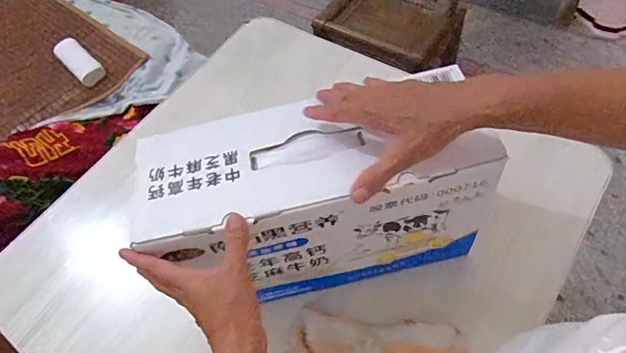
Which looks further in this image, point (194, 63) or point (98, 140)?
point (194, 63)

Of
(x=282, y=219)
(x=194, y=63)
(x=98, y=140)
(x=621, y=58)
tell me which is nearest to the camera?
(x=282, y=219)

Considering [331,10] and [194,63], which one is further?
[331,10]

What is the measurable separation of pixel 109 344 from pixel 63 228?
8.88 inches

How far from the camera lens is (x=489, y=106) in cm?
33.9

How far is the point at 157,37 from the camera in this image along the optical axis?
1.281 meters

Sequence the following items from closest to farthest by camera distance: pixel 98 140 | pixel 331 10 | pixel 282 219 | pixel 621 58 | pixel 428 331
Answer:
pixel 282 219, pixel 428 331, pixel 98 140, pixel 331 10, pixel 621 58

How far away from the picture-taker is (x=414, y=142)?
13.90 inches

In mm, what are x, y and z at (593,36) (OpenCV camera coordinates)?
(1020, -508, 1608)

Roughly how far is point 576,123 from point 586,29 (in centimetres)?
156.6

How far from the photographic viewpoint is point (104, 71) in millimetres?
1222

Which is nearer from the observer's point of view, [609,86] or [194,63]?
[609,86]

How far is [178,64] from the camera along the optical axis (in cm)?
126.1

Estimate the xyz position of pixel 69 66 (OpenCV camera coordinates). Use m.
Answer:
(-0.685, -0.310, 1.245)

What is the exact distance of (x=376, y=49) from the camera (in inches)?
53.94

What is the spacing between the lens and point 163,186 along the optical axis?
427mm

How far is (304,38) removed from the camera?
81.8 centimetres

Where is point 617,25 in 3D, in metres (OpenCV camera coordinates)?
(1.051, -0.521, 1.527)

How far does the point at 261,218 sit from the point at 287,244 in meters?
0.064

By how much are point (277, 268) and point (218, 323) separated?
0.157 m

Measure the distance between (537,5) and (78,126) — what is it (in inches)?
57.21

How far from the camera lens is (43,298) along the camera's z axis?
63.8 centimetres

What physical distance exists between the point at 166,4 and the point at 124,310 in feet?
6.320
